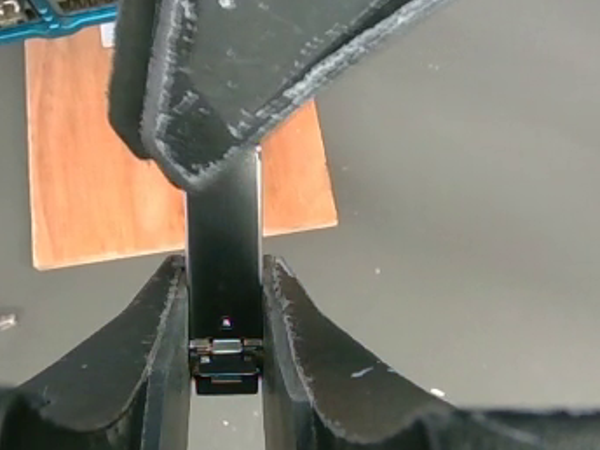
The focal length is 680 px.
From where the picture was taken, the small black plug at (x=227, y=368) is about 5 inches away.
